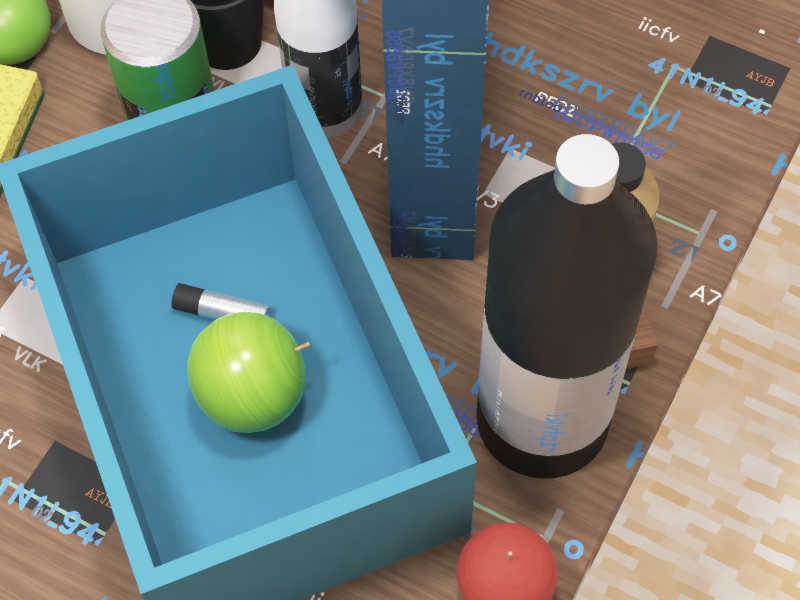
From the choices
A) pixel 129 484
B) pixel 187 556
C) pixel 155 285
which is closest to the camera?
pixel 187 556

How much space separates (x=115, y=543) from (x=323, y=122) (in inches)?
13.09

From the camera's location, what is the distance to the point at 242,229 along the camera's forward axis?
3.532 ft

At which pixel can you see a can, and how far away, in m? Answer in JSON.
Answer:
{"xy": [155, 54], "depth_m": 1.001}

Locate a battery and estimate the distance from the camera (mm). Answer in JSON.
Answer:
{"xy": [212, 303], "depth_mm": 1030}

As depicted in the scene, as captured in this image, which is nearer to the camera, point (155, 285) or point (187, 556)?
point (187, 556)

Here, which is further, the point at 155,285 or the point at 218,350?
the point at 155,285

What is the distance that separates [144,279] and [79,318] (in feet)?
0.170

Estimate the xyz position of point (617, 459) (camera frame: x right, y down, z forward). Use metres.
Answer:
(0.142, 0.104, 0.996)

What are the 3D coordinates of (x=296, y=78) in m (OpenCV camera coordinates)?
(-0.067, -0.144, 0.993)

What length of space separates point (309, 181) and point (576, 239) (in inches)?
12.37

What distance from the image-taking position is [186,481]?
0.990 m

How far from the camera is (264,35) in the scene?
3.800 feet

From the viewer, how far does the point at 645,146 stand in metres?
1.107

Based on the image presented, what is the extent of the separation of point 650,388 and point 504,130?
225 millimetres

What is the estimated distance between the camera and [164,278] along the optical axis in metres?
1.059

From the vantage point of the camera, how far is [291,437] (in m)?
1.003

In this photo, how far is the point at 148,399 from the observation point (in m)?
1.017

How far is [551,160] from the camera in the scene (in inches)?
43.43
